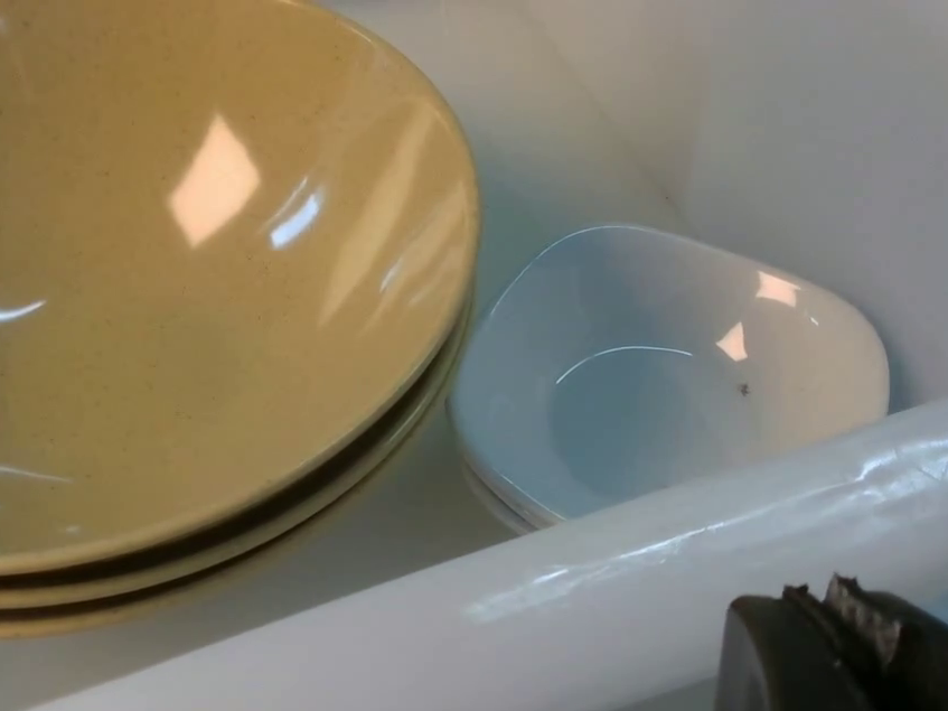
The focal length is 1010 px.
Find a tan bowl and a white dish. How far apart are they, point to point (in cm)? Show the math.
Tan bowl: at (43, 279), depth ≈ 33.5 cm
White dish: at (660, 371), depth ≈ 33.2 cm
Offset across the image ≈ 20.6 cm
Depth offset = 33.5 - 33.2 = 0.3 cm
Straight-line distance = √(offset across the image² + depth offset²) = √(20.6² + 0.3²) = 20.6 cm
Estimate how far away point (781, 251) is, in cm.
34.7
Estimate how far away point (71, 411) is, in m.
0.312
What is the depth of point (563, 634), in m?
0.157
